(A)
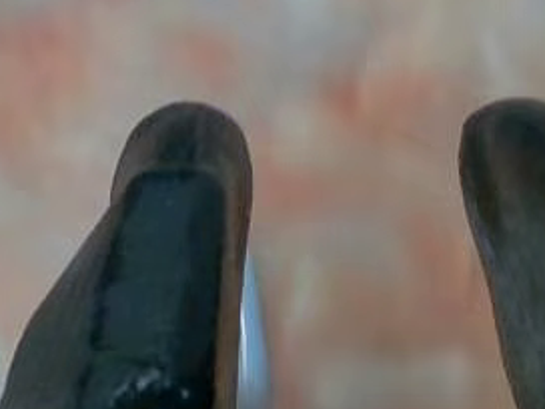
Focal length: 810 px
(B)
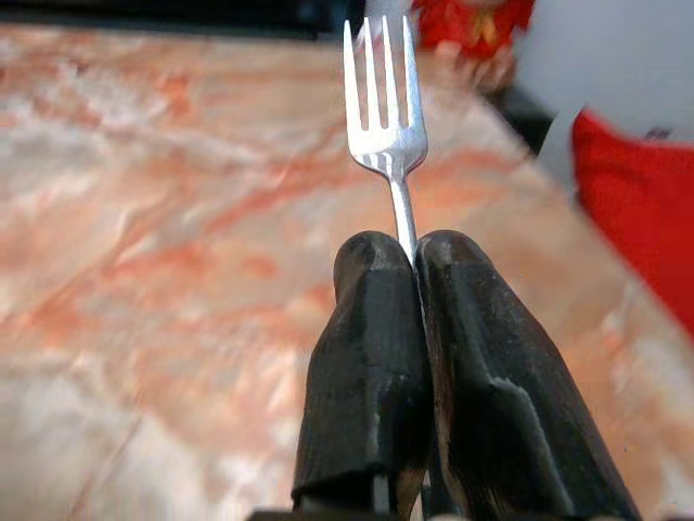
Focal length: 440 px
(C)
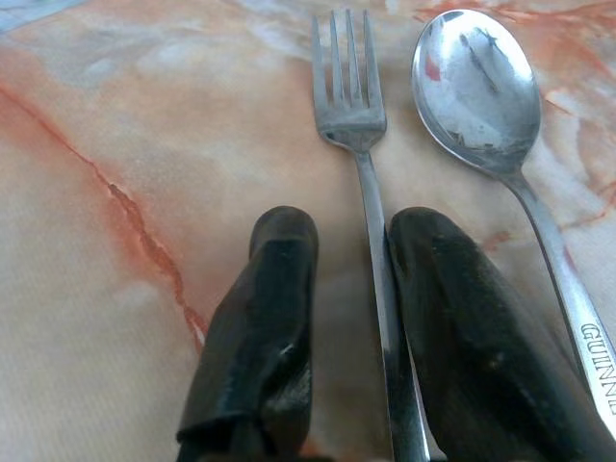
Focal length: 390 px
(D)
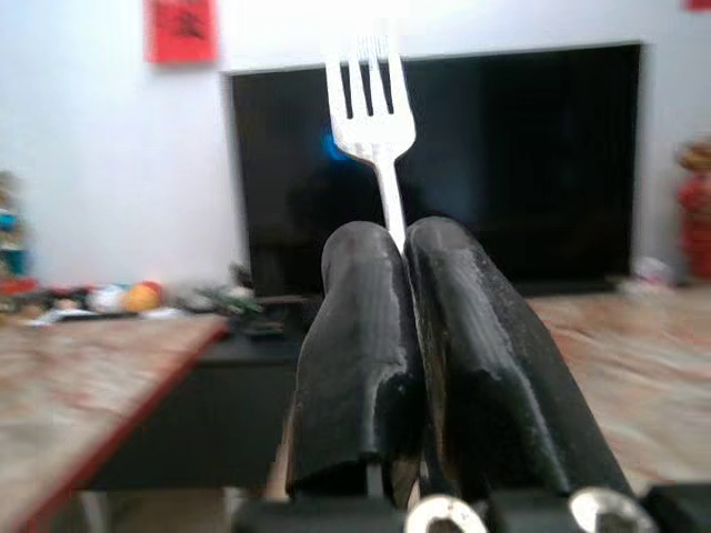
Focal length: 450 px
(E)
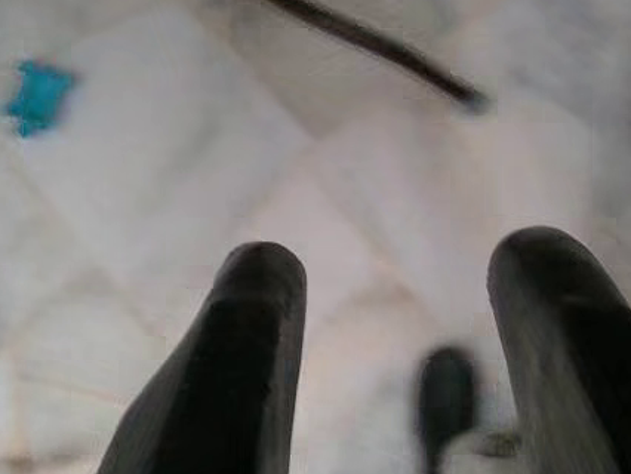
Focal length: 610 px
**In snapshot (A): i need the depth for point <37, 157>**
218 millimeters, roughly.

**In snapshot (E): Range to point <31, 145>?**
About 747 millimeters from the camera.

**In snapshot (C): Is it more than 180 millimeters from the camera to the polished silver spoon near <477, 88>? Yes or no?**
no

